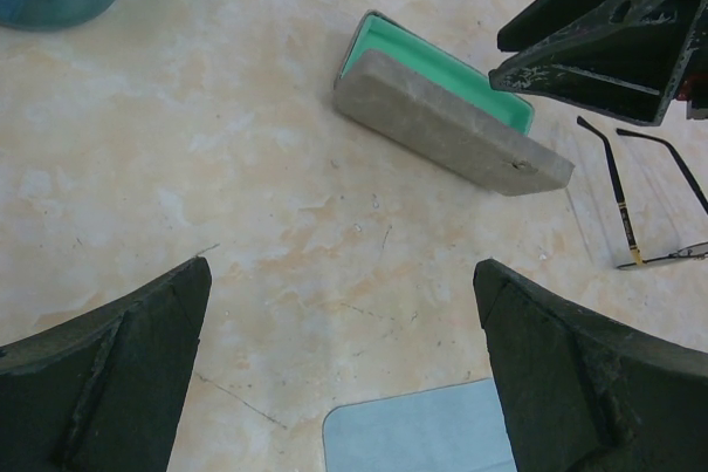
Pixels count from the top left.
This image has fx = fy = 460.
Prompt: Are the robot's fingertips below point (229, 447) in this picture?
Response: no

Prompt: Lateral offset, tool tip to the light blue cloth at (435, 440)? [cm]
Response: right: 5.8 cm

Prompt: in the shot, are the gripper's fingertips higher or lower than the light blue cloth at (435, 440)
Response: higher

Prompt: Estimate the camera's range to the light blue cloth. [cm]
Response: 27.5 cm

